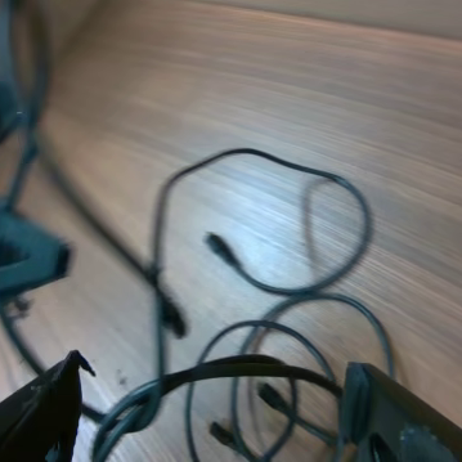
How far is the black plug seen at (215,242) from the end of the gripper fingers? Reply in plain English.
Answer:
The gap is 38.0 centimetres.
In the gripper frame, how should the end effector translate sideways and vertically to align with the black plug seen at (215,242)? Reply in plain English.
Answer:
Move the gripper 0.6 centimetres to the left and 13.9 centimetres down.
